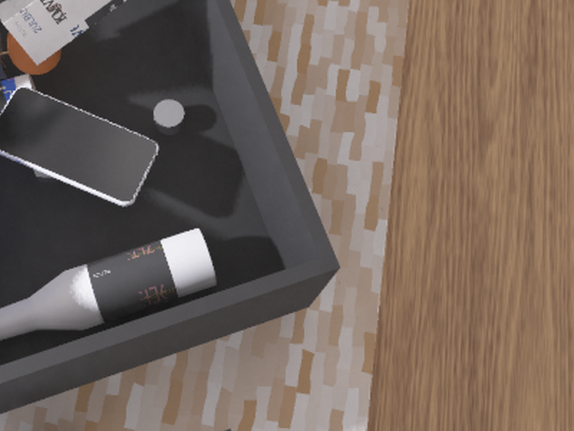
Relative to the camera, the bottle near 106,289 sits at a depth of 63.4 centimeters.
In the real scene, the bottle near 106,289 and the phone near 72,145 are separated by 15.1 centimeters, point to point.
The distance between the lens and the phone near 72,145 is 66.9 centimeters.
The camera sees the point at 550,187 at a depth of 159.9 centimeters.
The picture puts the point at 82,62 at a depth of 76.9 centimeters.
